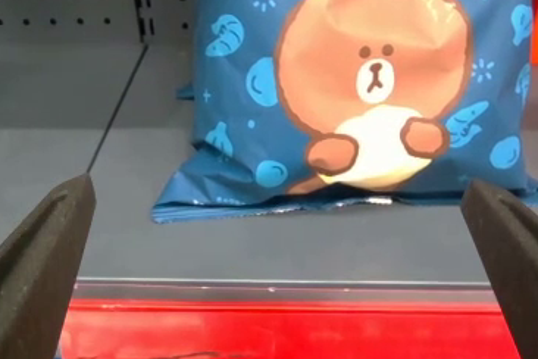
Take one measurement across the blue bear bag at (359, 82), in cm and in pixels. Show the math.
Real span ≈ 16.1 cm
Edge pixels: (193, 82), (528, 82)
Apparent span = 528 − 193 = 335 px
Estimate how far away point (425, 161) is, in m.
0.227
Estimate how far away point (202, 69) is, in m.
0.235
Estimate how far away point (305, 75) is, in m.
0.209
